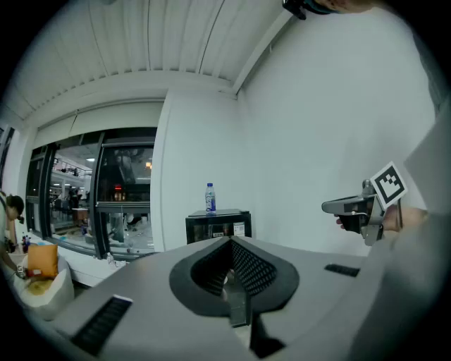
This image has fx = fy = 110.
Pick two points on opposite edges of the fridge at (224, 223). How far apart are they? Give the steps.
Real size ~ 37.7 cm
Edge pixels: (185, 228), (251, 220)
Apparent size = sqrt((251 - 185)**2 + (228 - 220)**2) = 66 px
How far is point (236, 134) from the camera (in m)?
1.282
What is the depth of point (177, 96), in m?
1.111
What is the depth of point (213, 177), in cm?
108.5
